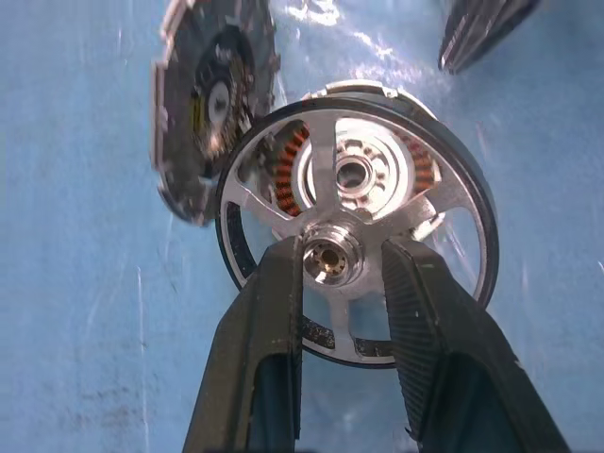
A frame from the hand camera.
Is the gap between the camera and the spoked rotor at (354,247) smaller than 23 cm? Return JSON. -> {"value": true}
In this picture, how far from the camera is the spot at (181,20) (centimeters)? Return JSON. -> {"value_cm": 9.6}
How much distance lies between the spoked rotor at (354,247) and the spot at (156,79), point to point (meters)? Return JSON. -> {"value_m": 0.068}
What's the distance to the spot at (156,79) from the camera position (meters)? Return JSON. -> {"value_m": 0.094}
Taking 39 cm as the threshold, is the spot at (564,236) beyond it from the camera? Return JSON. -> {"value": false}
